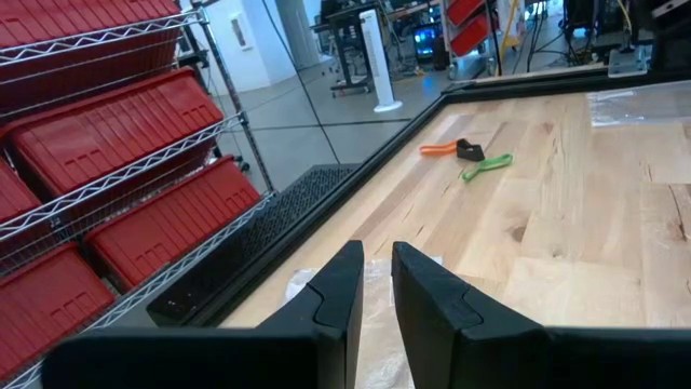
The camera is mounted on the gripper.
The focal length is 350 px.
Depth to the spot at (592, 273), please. I'd say 27.1 cm.
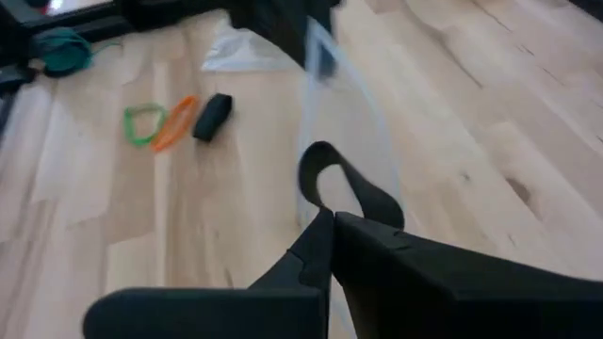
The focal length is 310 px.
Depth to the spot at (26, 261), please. I'd say 27.3 cm.
